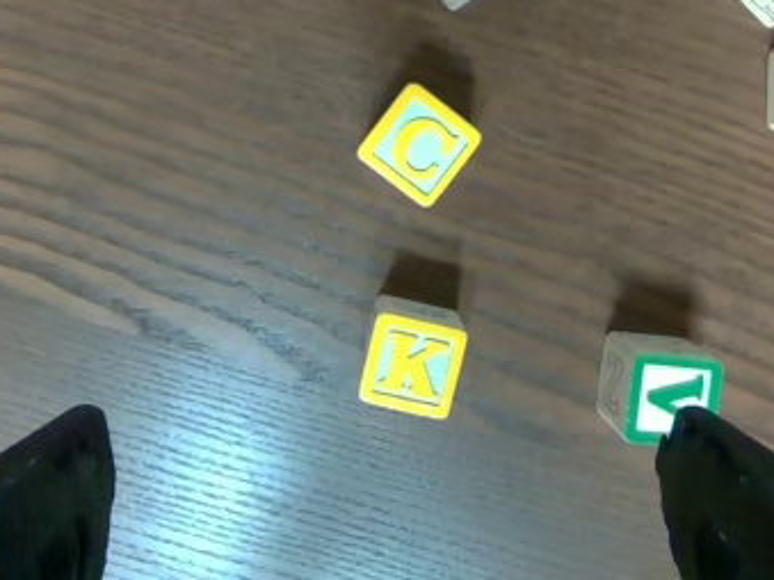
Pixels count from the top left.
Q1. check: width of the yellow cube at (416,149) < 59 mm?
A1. yes

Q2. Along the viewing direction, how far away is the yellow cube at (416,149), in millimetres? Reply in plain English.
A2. The yellow cube at (416,149) lies at roughly 238 mm from the camera.

